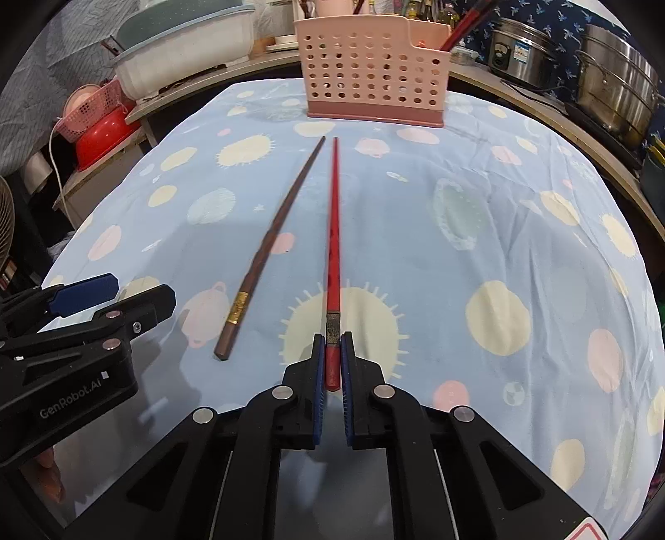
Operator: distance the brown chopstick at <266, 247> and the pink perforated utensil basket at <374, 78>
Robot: 9.7 inches
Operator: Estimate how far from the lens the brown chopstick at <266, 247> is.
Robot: 6.5 inches
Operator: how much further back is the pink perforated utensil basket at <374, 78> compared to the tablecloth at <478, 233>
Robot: 2.9 inches
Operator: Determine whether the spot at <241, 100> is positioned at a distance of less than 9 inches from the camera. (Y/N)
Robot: N
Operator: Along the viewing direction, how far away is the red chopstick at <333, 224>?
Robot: 6.7 inches
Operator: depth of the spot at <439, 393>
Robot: 4.3 inches
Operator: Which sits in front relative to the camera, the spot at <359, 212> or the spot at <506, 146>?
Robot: the spot at <359, 212>
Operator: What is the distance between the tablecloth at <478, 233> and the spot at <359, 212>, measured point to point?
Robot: 3.4 inches
